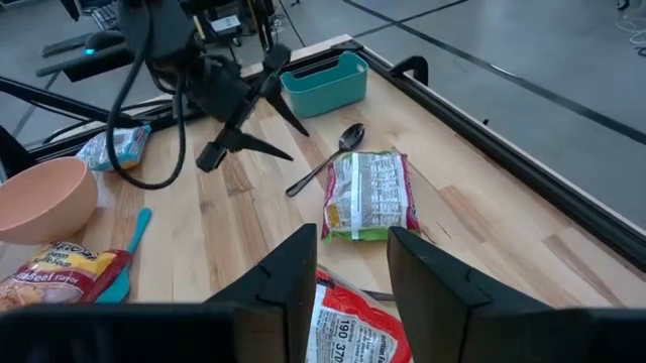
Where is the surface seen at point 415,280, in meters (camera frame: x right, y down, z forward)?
(0.022, 0.024, 0.079)

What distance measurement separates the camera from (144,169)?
587 mm

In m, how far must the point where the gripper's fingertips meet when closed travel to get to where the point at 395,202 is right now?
0.270

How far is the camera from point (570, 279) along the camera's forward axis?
0.315m

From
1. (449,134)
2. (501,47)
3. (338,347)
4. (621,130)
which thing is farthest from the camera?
(501,47)

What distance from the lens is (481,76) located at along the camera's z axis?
7.379 ft

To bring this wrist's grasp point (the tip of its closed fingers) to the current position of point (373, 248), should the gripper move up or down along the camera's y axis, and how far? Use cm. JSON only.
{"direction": "down", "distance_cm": 5.8}

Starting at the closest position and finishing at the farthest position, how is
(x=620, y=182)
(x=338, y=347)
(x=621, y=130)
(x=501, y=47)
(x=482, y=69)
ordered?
(x=338, y=347)
(x=620, y=182)
(x=621, y=130)
(x=482, y=69)
(x=501, y=47)

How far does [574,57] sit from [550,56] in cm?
13.9

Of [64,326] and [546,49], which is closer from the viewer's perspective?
[64,326]

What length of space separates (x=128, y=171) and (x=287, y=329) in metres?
0.633

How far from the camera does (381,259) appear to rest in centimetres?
36.9

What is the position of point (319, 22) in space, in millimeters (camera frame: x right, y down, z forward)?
(-40, -1796, 3657)

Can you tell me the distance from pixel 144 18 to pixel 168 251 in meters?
0.281

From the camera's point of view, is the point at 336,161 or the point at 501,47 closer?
the point at 336,161

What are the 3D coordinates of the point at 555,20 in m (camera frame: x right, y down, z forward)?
(1.899, -1.326, 2.650)

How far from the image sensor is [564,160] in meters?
1.568

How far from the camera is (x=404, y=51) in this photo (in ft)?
8.941

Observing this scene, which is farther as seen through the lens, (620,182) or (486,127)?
(620,182)

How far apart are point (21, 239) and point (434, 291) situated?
1.845 ft

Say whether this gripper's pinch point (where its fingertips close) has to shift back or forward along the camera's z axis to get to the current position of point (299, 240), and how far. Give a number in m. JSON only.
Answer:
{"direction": "back", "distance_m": 0.020}

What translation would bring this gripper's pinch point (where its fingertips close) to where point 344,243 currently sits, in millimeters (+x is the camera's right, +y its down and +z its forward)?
(15, 54, 284)

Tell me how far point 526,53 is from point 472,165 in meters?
2.468

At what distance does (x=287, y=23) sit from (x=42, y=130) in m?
2.523

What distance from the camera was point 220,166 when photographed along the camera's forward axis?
0.551 metres

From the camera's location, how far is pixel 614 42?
225.2 centimetres

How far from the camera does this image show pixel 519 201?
392 millimetres
